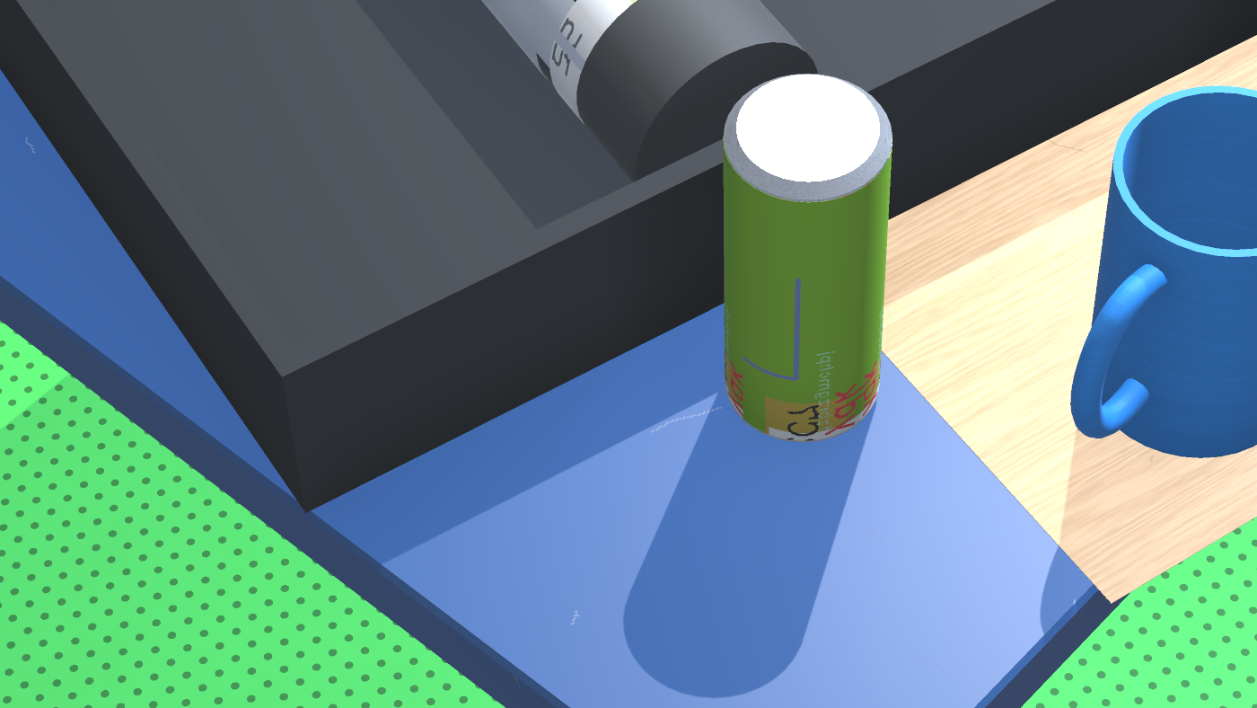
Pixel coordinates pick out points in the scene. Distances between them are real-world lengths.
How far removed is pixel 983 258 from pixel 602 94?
0.148 m

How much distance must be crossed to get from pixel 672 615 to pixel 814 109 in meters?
0.174

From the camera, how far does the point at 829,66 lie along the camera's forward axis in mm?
1255

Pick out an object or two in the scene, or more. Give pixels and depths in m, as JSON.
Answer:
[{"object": "mug", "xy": [1176, 285], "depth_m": 1.078}]

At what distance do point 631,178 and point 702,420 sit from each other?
9.0cm

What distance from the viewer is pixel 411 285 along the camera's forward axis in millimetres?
1196

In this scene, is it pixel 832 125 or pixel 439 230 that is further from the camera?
pixel 439 230

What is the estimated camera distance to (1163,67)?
1243 mm

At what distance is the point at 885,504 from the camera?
1136mm

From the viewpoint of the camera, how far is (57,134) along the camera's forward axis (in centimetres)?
122.9

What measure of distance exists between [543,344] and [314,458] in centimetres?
8.8

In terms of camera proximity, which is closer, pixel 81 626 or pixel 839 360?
pixel 839 360

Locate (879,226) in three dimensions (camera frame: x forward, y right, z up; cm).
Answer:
(107.8, 8.0, 4.0)

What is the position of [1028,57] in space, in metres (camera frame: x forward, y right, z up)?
(1.189, 0.140, 0.104)

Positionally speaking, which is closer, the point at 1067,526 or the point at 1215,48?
the point at 1067,526

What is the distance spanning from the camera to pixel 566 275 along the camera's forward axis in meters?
1.128

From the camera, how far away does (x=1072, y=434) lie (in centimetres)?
115.2

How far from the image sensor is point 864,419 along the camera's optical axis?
1.158 meters
